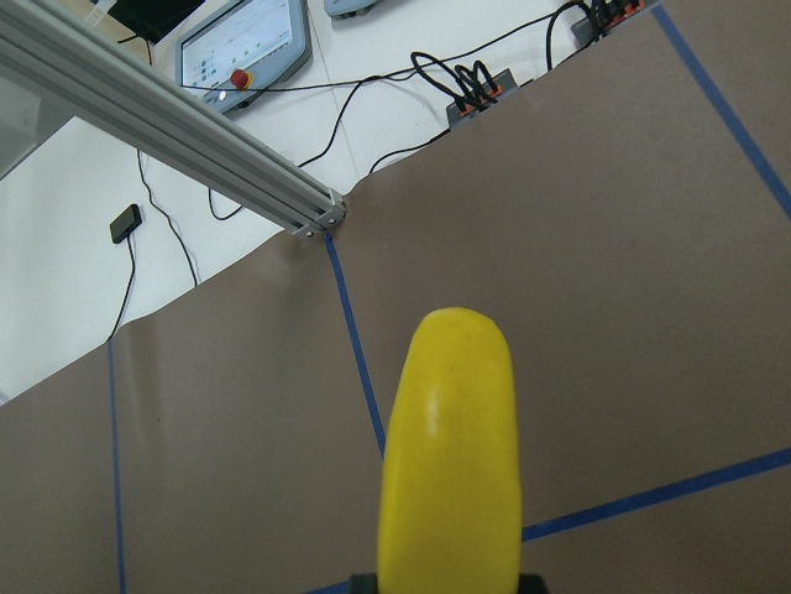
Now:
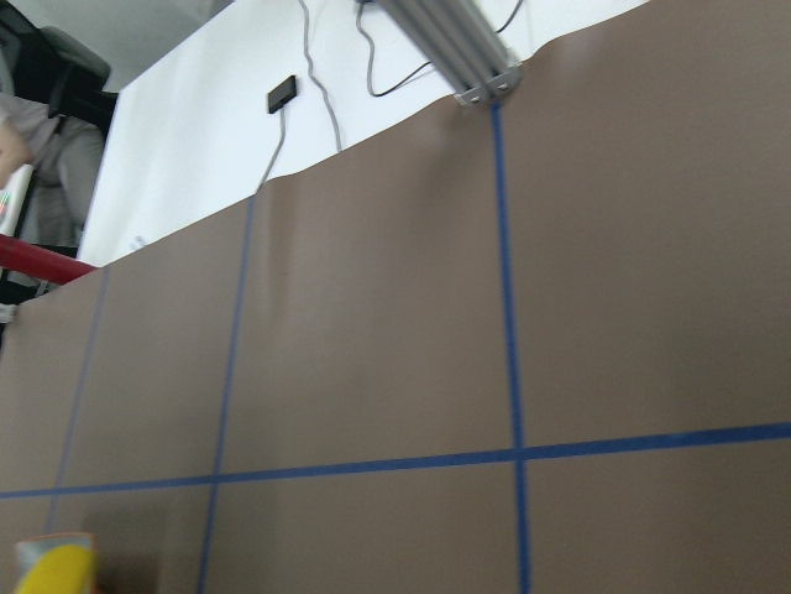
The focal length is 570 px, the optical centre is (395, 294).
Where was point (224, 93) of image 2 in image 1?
[64, 225]
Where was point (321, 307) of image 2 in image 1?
[200, 449]
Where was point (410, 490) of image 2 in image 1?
out of view
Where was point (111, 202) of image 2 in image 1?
out of view
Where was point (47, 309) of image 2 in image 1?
out of view
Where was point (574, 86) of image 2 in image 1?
[391, 214]
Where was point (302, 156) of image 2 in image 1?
[157, 284]
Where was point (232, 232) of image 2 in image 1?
[95, 382]
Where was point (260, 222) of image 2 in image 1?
[123, 368]
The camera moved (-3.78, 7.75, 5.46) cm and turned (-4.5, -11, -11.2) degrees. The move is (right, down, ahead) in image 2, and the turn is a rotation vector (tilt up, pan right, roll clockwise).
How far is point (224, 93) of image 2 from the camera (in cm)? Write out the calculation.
Match in image 1: (64, 225)
Lens distortion: small
With the camera's turn undone = (64, 225) rotated by (4.5, 11, 11.2) degrees = (215, 138)
Shift in y = 138 - 93 = 45 px
Pixels from centre = 138 - 294 = -156 px
Depth = (focal length · move down - pixels from centre · move ahead) / shift = (570 · 7.75 - (-156) · 5.46) / 45 = (4417.5 - (-851.76)) / 45 = 5269.26 / 45 = 117.1 cm
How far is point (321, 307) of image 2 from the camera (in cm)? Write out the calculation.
Match in image 1: (200, 449)
Lens distortion: small
With the camera's turn undone = (200, 449) rotated by (4.5, 11, 11.2) degrees = (297, 368)
Shift in y = 368 - 307 = 61 px
Pixels from centre = 368 - 294 = 74 px
Depth = (focal length · move down - pixels from centre · move ahead) / shift = (570 · 7.75 - 74 · 5.46) / 61 = (4417.5 - 404.04) / 61 = 4013.46 / 61 = 65.8 cm
